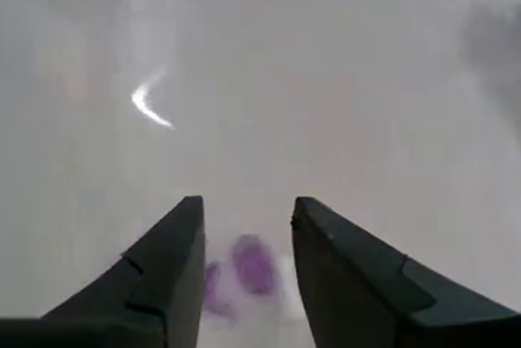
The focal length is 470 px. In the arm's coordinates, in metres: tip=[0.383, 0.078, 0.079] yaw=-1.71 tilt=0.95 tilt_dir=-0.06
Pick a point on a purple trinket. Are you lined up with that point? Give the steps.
Purple trinket: pixel (246, 265)
Going straight down, the gripper lands at: (264, 309)
Error right in the picture: about -0.005 m
Error up in the picture: about 0.017 m
Picture right, in the arm's axes = (cos(yaw), sin(yaw)) = (cos(-1.71), sin(-1.71)) = (-0.139, -0.990)
Picture up, in the arm's axes = (-sin(yaw), cos(yaw)) = (0.990, -0.139)
Move = error right * picture right + error up * picture up = -0.005 * (-0.139, -0.990) + 0.017 * (0.990, -0.139) = (0.018, 0.003) m
Goal = tip + move = (0.383, 0.078) + (0.018, 0.003) = (0.401, 0.081) m
Distance to move = sqrt(0.018^2 + 0.003^2) = 0.018 m
Lined up (within 0.02 m)? 0.018 < 0.02, so yes
